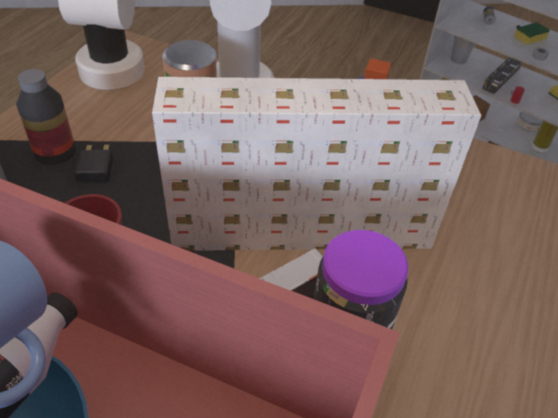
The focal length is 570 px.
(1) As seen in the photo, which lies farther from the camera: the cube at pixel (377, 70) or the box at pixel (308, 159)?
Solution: cube
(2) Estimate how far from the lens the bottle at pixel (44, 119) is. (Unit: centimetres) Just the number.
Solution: 68
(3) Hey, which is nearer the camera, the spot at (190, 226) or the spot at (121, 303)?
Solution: spot at (121, 303)
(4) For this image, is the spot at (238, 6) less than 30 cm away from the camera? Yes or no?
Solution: no
